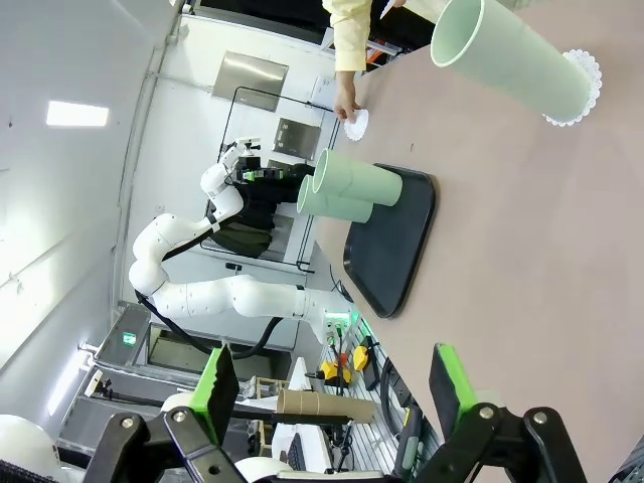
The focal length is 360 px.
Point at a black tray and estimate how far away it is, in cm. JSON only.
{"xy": [383, 249], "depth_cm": 71.0}
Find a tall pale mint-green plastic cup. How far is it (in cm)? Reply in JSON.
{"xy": [481, 40], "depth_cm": 24.2}
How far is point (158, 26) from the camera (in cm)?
333.2
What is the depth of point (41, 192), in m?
2.182
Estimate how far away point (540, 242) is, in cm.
33.7
